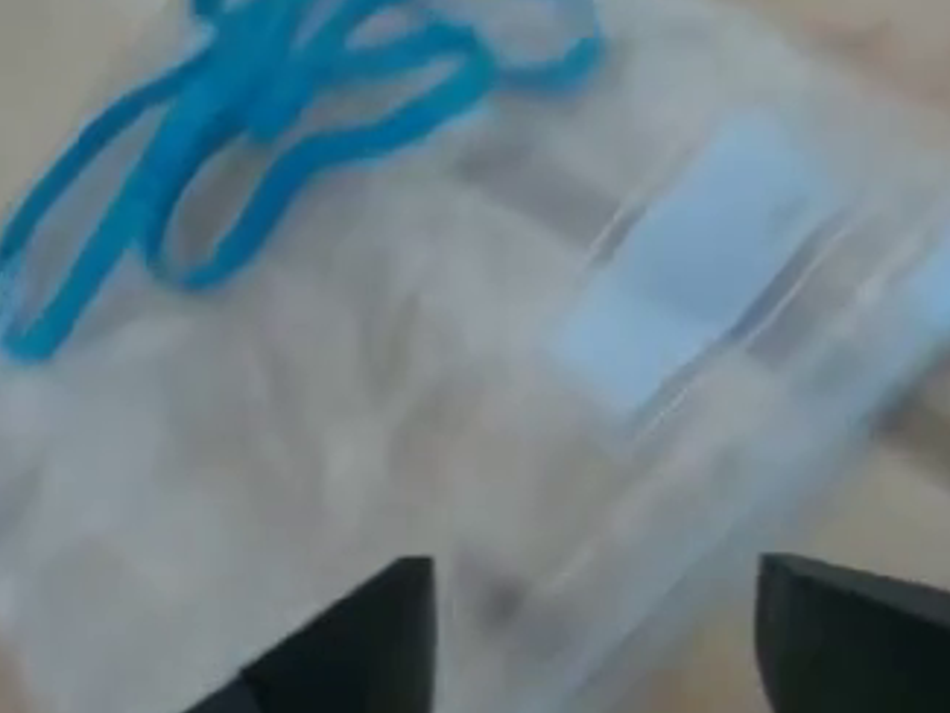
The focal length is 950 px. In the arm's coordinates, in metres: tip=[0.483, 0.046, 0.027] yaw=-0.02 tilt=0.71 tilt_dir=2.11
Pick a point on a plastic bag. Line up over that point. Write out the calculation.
Plastic bag: at (574, 331)
Spot straight below the gripper: (665, 601)
Offset right in the picture: about -0.014 m
Offset up in the picture: about 0.042 m
Picture right, in the arm's axes = (cos(yaw), sin(yaw)) = (cos(-0.02), sin(-0.02)) = (1.000, -0.020)
Picture up, in the arm's axes = (-sin(yaw), cos(yaw)) = (0.020, 1.000)
Move = offset right * picture right + offset up * picture up = -0.014 * (1.000, -0.020) + 0.042 * (0.020, 1.000) = (-0.013, 0.042) m
New position = tip + move = (0.483, 0.046) + (-0.013, 0.042) = (0.470, 0.088) m
Length of the move = sqrt((-0.013)^2 + 0.042^2) = 0.044 m
Already lined up (within 0.02 m)? 0.044 >= 0.02, so no
